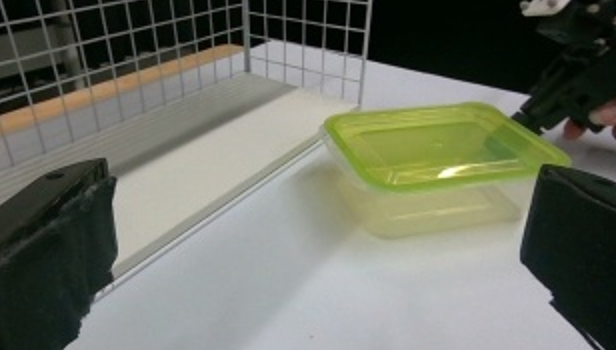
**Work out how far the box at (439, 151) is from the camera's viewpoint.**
36.4 cm

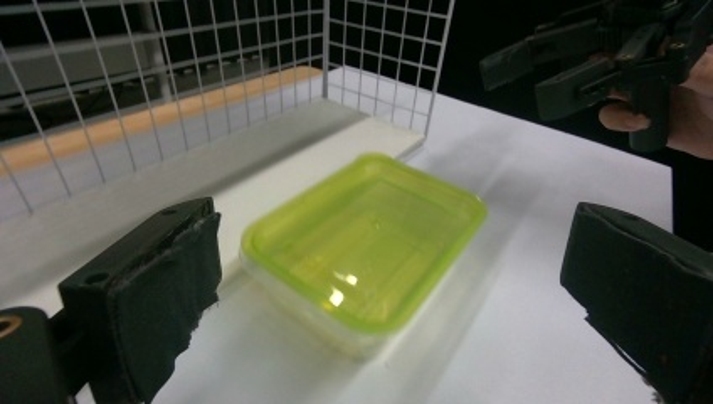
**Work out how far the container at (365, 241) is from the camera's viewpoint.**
29.2 cm

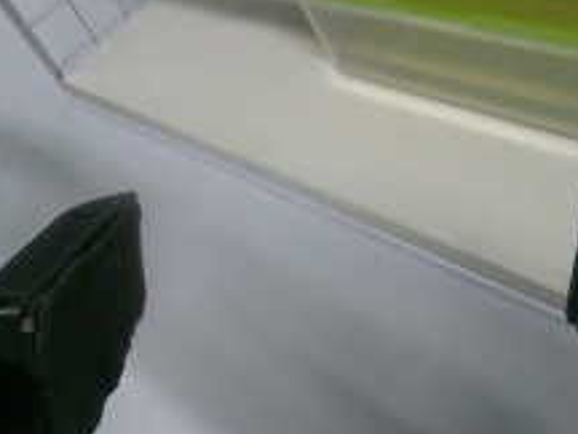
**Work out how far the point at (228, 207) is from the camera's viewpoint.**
23.8 cm

